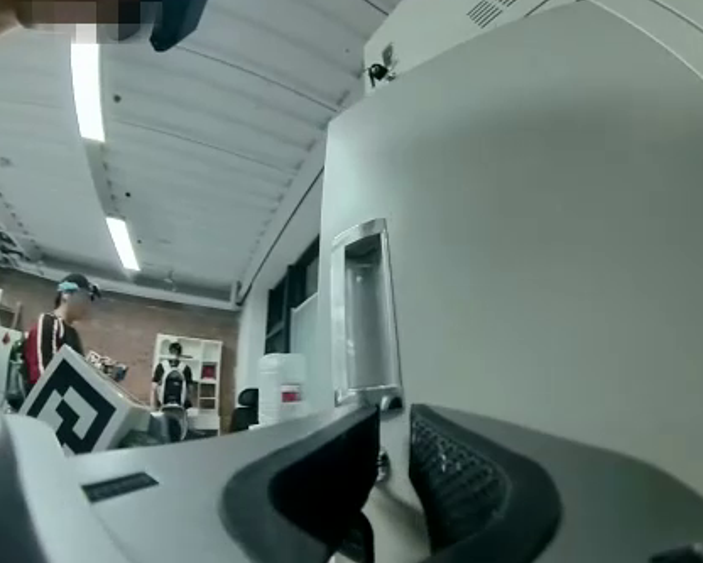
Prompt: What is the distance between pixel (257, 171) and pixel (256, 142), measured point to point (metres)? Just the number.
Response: 0.32

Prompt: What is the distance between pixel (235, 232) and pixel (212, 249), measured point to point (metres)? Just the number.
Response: 0.59

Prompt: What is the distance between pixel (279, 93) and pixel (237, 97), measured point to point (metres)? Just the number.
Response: 0.30

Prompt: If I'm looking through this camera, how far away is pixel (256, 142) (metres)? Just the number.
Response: 1.87

